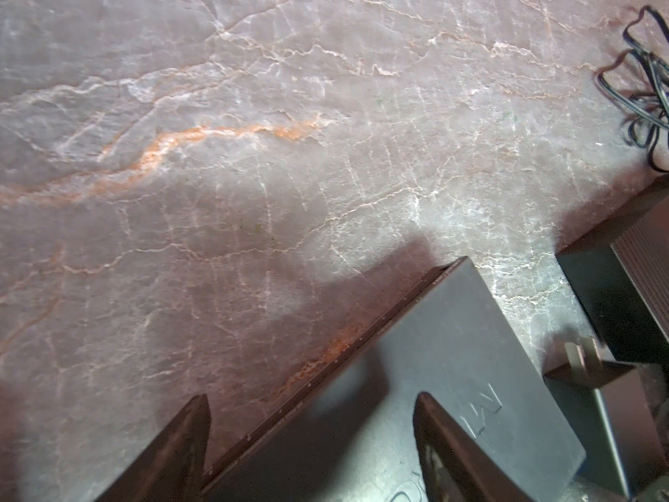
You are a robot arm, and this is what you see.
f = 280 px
Tell me the distance between the camera and the point at column 385, row 124. Report lengths in cm. Round it.
Close to 16 cm.
what's the real distance the switch at column 434, row 347 to the point at column 37, row 197
Report lengths in cm. Round it.
Approximately 16 cm.
depth of the switch at column 434, row 347
Report lengths in cm. Round it.
About 12 cm.
Which is the far one, the point at column 501, row 39 or the point at column 67, row 171?
The point at column 501, row 39, it's more distant.
Which is closest to the camera between the point at column 393, row 276 and the point at column 228, row 293?
That's the point at column 228, row 293.
